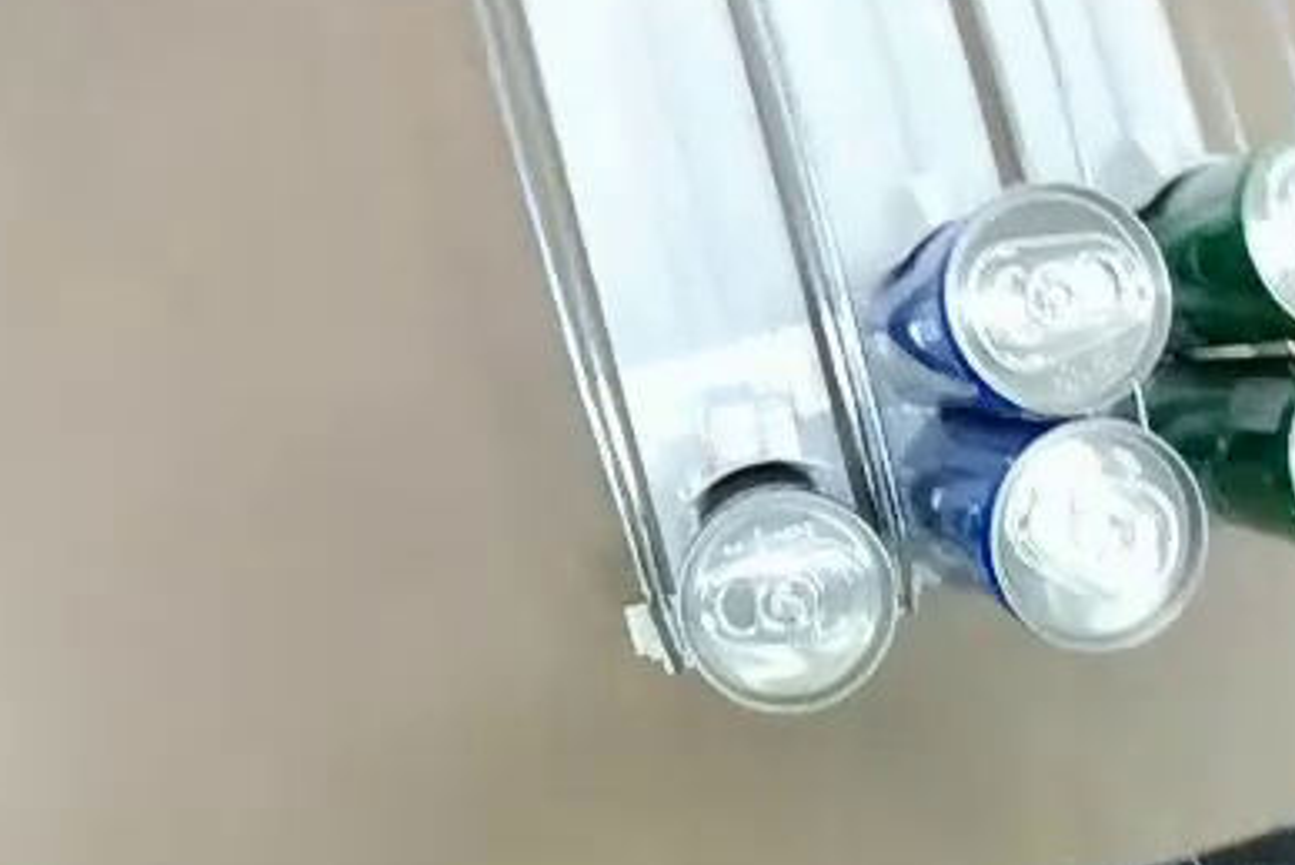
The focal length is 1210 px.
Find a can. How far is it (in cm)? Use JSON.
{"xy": [1032, 302], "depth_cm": 25.6}
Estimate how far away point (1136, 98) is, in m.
0.378
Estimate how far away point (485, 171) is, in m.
0.379
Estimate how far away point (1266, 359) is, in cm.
29.8
